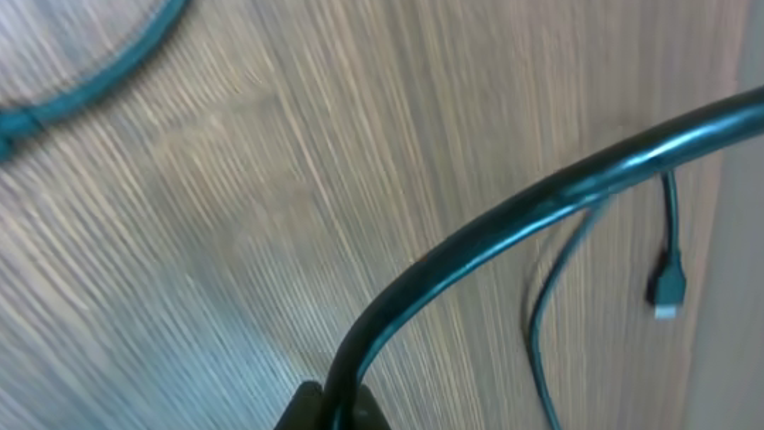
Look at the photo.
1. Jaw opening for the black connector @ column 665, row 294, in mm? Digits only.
25
